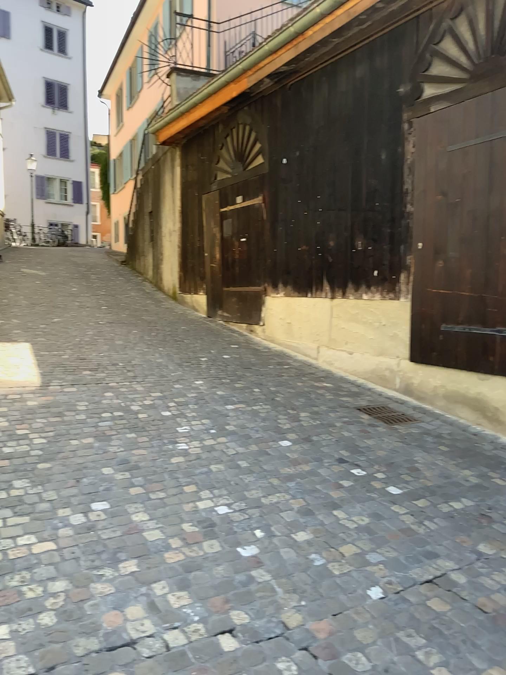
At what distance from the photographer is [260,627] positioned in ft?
7.36

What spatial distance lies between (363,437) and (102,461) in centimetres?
203

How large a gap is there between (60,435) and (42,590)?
1753 mm

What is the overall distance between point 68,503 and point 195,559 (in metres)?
0.87

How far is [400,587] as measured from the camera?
2.57 meters

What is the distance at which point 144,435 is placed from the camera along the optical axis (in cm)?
414

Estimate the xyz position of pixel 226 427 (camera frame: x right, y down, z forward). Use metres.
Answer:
(-0.22, 0.73, 4.45)

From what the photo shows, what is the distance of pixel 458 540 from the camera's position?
302cm

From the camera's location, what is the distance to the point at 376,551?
286 cm

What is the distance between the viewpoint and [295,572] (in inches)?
104

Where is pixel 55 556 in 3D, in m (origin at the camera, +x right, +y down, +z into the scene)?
(-0.93, 1.03, 2.62)

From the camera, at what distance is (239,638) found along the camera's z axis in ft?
7.15

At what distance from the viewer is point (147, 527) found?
9.59ft

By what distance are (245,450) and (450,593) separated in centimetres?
179

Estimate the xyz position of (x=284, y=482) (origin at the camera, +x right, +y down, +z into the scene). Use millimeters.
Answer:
(195, 936, 3578)

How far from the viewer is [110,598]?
2352 millimetres

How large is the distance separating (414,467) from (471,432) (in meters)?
1.13
